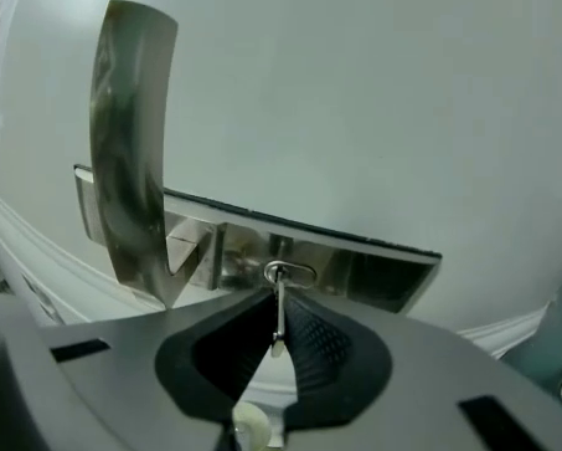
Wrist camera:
* **the plate at <370, 271> camera depth (cm):** 13
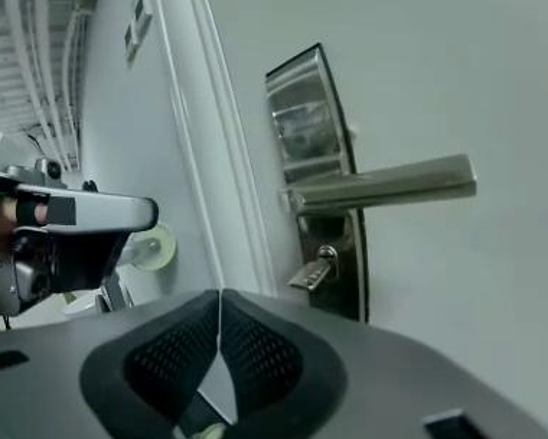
* **the small silver key at <315, 275> camera depth (cm):** 20
